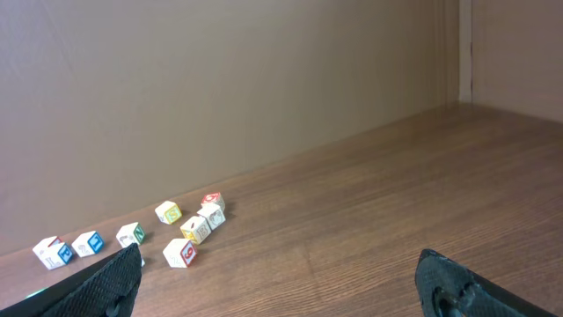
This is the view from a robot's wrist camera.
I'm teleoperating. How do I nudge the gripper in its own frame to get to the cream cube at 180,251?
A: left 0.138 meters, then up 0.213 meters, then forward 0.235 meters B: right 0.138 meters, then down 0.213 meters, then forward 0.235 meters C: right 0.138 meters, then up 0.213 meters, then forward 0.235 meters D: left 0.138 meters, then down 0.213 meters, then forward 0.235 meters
D: left 0.138 meters, then down 0.213 meters, then forward 0.235 meters
